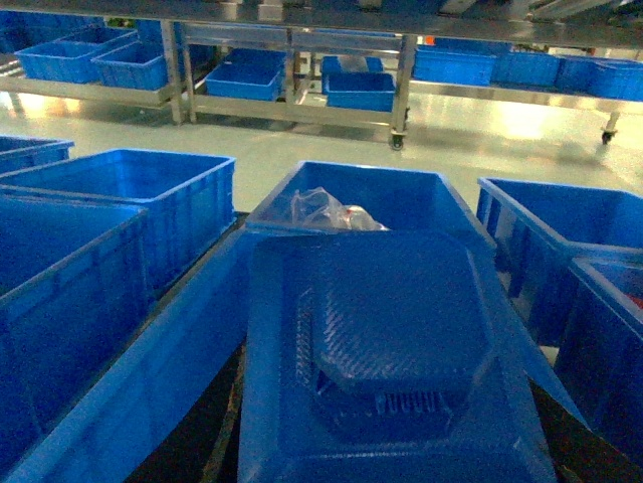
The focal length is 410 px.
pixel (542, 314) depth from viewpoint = 60.0cm
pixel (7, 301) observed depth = 35.4cm
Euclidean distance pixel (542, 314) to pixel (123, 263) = 60.1cm
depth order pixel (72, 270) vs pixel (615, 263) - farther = pixel (615, 263)
